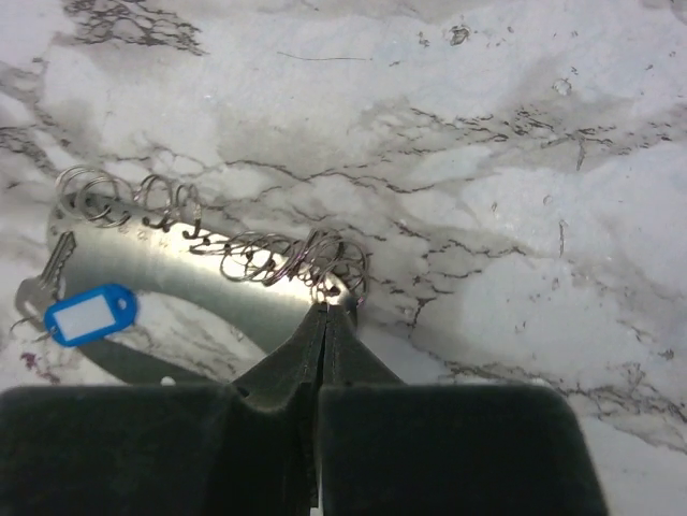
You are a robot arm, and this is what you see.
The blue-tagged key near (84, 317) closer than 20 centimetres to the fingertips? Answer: Yes.
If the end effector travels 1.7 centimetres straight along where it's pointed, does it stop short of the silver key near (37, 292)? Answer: Yes.
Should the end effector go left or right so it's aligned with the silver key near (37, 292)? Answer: left
